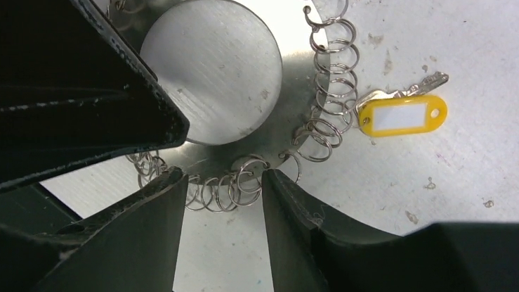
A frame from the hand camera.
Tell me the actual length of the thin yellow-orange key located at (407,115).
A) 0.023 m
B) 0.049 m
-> B
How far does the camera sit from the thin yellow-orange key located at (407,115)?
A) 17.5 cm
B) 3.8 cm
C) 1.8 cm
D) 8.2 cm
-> A
